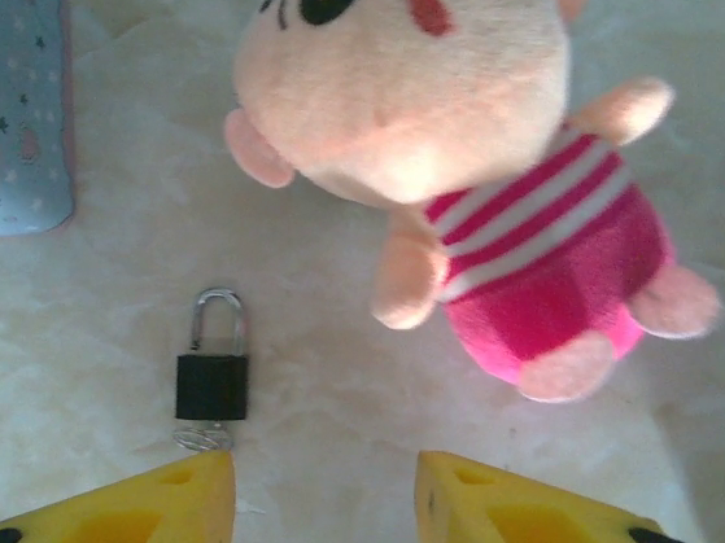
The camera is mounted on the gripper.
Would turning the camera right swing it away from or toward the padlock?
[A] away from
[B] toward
A
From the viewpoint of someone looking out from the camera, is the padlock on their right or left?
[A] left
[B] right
A
